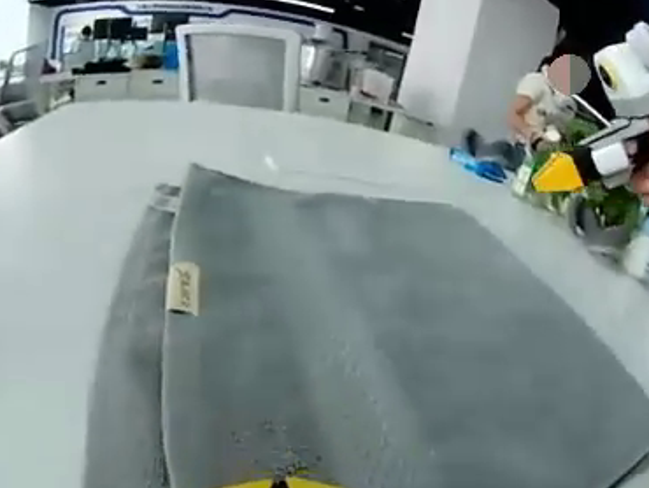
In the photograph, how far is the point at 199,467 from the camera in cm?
10.2

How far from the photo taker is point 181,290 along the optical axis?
18.7 cm

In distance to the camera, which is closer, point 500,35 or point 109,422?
point 109,422

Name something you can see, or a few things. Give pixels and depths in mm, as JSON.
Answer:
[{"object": "grey towel", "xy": [395, 358], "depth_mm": 178}]

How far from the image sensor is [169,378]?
0.136m

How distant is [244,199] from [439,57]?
3746 mm

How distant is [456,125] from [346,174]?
3113mm

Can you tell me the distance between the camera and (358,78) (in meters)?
3.480

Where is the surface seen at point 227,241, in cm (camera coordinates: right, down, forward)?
(-6.5, -0.3, 24.5)

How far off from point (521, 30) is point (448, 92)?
112.4 centimetres

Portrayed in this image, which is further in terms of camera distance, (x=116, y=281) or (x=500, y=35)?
(x=500, y=35)

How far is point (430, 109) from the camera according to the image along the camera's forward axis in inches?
134.76

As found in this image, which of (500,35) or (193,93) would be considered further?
(500,35)

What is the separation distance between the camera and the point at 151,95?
7.469 feet

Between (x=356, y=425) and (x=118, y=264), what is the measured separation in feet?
0.565

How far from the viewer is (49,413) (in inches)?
4.23

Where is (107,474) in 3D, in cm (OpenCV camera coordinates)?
(-7.4, 7.7, 9.3)

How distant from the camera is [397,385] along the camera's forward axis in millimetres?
160
